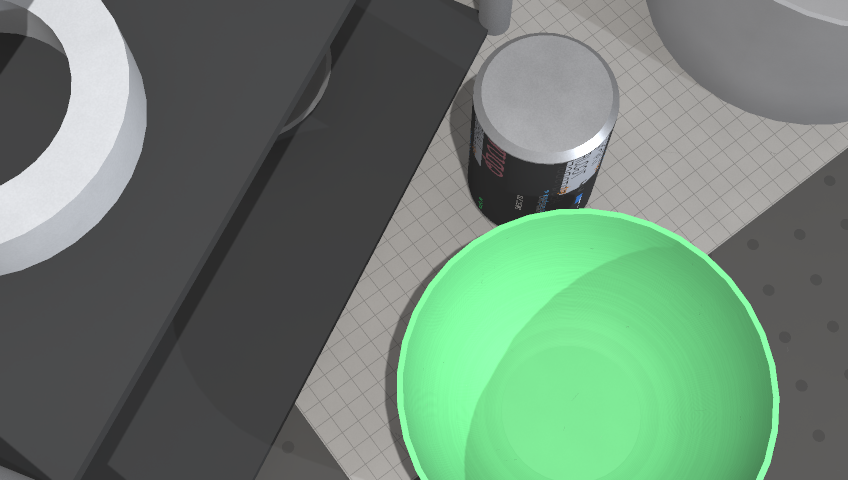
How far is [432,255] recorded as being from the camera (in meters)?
0.640

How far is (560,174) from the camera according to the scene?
1.830 ft

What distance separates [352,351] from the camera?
62.1cm

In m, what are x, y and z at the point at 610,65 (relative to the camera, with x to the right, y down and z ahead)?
(0.115, -0.108, 0.682)

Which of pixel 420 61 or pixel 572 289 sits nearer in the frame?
pixel 572 289

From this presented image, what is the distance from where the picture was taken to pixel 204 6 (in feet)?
1.334

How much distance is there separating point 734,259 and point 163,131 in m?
0.372

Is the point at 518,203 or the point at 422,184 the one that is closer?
the point at 518,203

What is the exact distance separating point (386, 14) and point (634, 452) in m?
0.305

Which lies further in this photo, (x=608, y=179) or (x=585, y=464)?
(x=608, y=179)

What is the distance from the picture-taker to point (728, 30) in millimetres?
611

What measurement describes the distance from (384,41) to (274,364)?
21.3 cm

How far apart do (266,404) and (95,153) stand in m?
0.273

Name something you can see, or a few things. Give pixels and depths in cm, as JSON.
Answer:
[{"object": "bowl", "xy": [586, 359], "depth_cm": 61.4}]

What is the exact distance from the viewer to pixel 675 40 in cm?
66.8

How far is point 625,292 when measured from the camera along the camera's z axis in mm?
606

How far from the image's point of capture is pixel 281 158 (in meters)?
0.656

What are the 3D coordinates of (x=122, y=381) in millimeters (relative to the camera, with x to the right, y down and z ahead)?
(-98, 46, 359)
